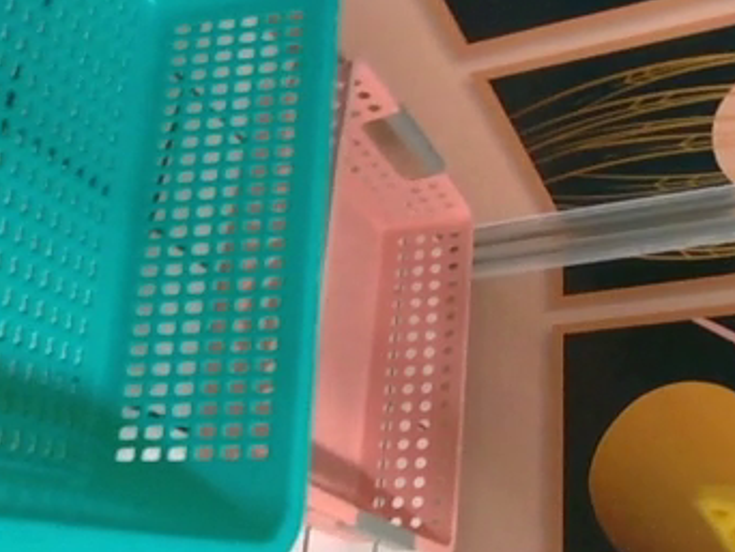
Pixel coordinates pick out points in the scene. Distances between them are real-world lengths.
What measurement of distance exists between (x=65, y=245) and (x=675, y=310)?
1.897 ft

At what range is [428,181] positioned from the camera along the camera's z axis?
67.8 cm

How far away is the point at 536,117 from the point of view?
2.413ft

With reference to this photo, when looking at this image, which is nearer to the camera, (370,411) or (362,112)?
(362,112)

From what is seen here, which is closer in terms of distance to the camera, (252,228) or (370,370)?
(252,228)

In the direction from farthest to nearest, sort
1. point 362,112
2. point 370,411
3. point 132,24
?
point 370,411 > point 362,112 > point 132,24

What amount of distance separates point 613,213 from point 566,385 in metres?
0.180

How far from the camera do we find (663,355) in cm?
78.3

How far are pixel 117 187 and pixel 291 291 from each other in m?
0.114

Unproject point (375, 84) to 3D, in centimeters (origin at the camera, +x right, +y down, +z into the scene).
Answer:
(0.6, -12.7, 57.9)

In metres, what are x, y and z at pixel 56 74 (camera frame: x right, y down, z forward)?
(-0.151, -0.098, 0.438)

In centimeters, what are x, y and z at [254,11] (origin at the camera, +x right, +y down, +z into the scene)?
(-6.2, -14.7, 49.2)

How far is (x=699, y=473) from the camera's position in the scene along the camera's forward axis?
28.22 inches

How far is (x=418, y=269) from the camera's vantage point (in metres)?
0.712

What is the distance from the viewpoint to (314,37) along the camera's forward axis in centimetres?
47.6

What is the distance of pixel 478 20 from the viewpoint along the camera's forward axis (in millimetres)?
646

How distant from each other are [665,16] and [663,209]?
249 millimetres

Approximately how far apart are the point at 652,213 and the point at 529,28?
269mm

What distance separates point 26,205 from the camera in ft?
1.346

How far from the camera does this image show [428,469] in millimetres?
627

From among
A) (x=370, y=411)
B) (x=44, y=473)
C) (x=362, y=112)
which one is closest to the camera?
(x=44, y=473)

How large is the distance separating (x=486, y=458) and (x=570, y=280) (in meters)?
0.204

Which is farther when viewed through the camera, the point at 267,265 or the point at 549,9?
the point at 549,9
